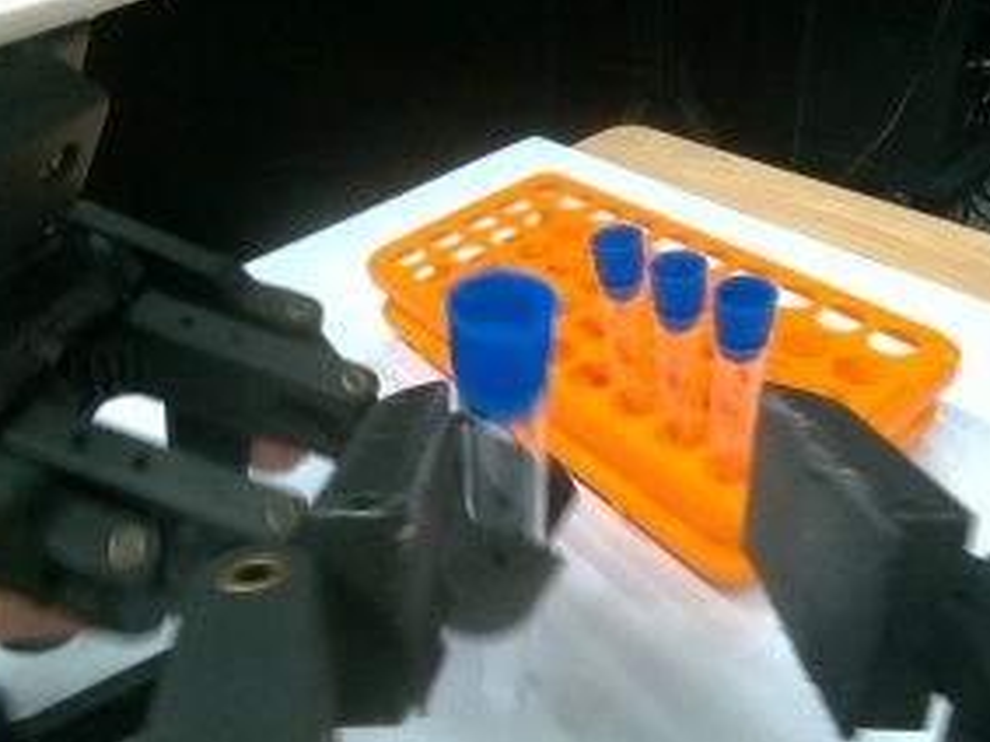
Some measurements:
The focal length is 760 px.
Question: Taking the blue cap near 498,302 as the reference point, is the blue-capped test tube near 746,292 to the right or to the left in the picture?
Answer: right

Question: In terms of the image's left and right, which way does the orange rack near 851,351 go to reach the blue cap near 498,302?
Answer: left

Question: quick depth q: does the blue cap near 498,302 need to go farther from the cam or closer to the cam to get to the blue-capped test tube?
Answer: farther

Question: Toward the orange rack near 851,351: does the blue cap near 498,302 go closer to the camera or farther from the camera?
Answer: farther

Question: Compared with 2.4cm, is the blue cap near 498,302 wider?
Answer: No

